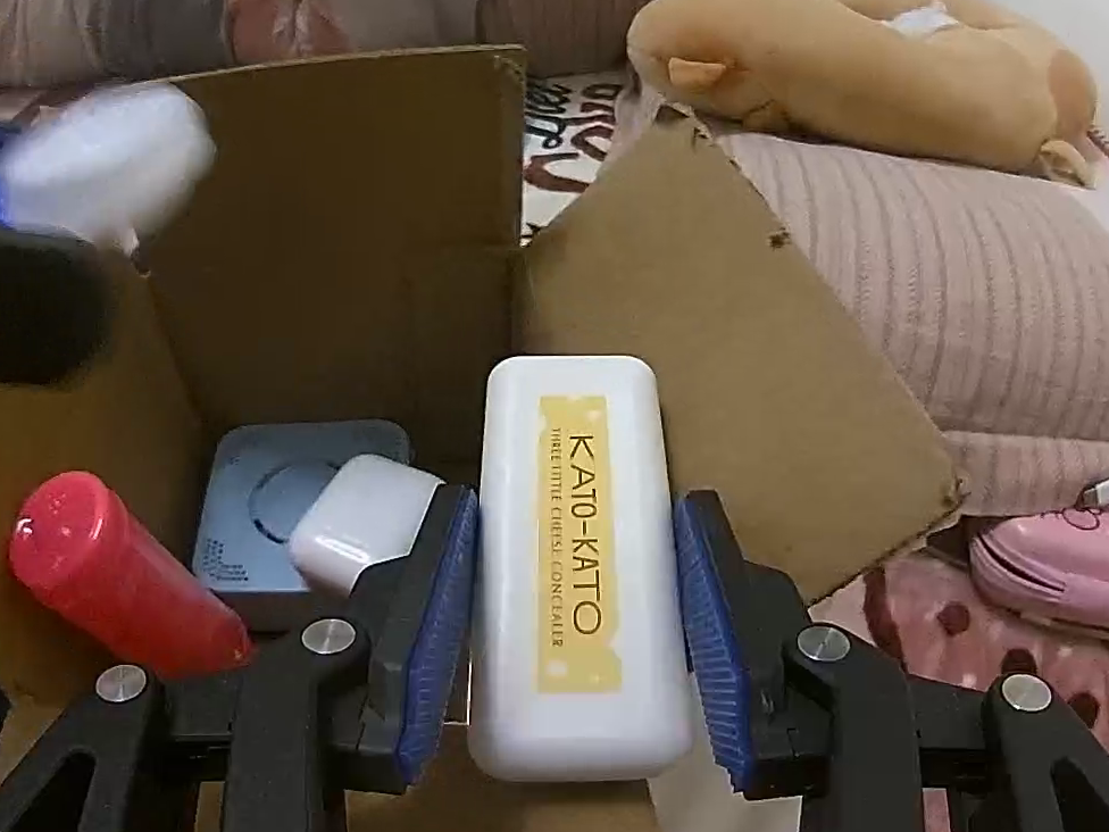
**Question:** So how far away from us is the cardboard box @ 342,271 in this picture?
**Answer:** Approximately 226 millimeters

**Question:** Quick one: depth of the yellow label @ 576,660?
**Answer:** Approximately 100 millimeters

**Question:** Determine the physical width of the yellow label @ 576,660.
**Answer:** Approximately 12 millimeters

